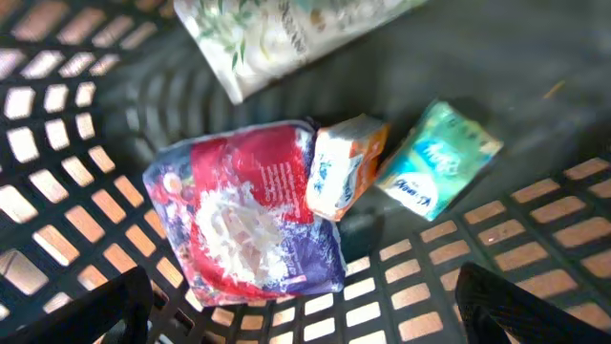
Query: Do you need to move left to be aligned with the green packet?
Result: nope
Query: Tell me whether the jaws would still fall short of the green packet once pushed 200 mm along their axis.
Result: nope
